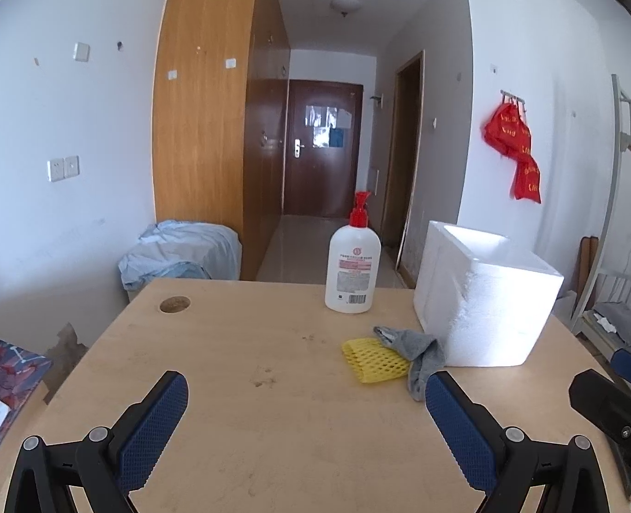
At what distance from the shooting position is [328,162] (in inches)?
150.38

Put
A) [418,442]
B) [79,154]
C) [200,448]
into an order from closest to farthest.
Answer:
[200,448]
[418,442]
[79,154]

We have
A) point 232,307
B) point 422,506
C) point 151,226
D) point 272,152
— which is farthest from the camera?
point 272,152

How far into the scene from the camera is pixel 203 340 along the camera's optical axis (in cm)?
36.6

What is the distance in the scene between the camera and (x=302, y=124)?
142.41 inches

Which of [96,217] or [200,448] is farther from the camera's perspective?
[96,217]

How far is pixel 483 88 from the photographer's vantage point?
3.970 ft

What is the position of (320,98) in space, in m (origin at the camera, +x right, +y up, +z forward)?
(0.089, 2.204, 3.491)

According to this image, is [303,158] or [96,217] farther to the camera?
[303,158]

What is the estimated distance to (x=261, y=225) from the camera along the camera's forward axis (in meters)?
2.30

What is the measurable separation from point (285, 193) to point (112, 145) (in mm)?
2997

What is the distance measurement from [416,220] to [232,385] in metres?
2.09

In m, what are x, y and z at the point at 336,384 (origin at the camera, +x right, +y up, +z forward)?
(0.026, -0.150, 0.311)

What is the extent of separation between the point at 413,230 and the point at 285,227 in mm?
1770

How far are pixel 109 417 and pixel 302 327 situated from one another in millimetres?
299

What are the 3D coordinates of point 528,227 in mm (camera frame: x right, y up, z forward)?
(1426, 245, 1508)

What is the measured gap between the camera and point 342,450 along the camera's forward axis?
0.22 meters

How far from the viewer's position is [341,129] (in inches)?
143.98

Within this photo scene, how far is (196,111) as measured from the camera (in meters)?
1.35

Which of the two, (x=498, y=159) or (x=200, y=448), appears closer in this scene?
(x=200, y=448)

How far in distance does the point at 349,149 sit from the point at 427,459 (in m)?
3.95

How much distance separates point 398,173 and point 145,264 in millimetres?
2416

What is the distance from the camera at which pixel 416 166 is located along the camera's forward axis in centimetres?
214.3
